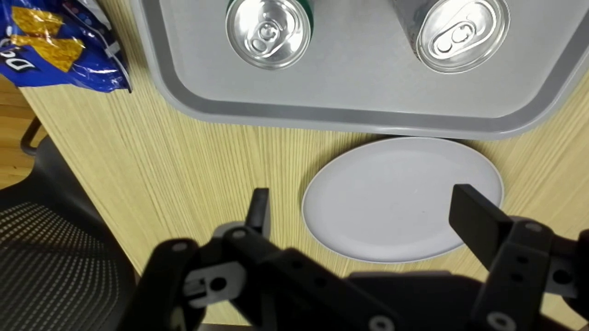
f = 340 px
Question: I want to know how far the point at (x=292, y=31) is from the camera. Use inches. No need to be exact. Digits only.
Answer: 8

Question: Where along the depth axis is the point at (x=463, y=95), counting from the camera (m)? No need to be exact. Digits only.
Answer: 0.35

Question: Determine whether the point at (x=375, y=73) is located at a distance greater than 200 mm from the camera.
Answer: yep

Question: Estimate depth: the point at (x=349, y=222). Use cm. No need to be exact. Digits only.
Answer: 51

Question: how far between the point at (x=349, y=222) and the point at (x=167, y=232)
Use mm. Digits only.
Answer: 301

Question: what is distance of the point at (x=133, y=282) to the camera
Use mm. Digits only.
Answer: 953

